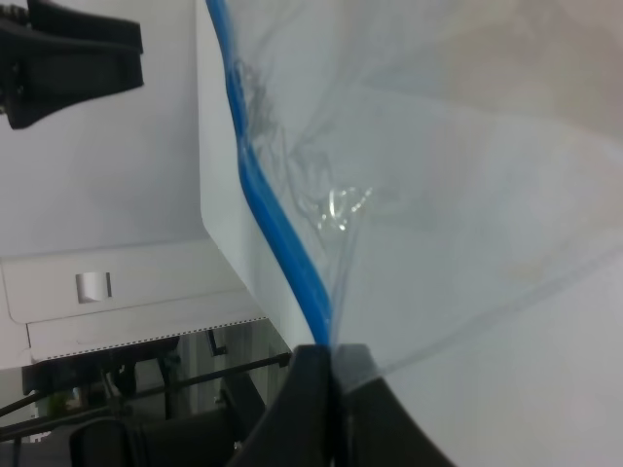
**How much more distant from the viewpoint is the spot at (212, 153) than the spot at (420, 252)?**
The spot at (212, 153) is farther by 31.5 centimetres.

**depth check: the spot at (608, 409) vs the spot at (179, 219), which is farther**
The spot at (179, 219) lies farther out.

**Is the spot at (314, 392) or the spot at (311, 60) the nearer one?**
The spot at (314, 392) is closest.

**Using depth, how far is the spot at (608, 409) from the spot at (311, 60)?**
That's roughly 29.8 centimetres.

